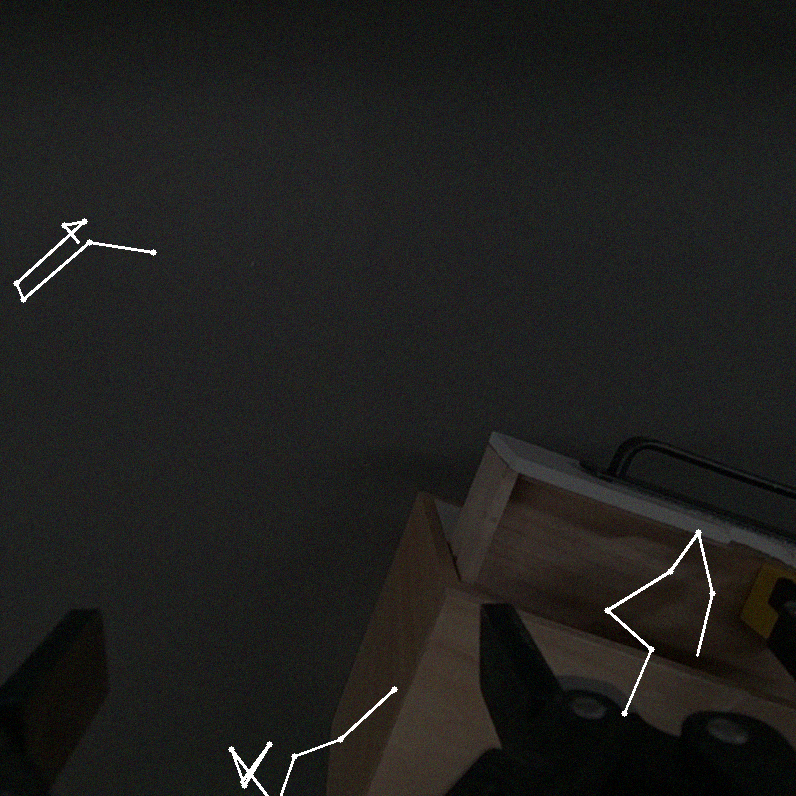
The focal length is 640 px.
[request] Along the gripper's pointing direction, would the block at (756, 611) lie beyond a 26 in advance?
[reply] Nope
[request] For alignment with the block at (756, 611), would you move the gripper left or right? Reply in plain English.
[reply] The side of the gripper that the block at (756, 611) is on is the right.
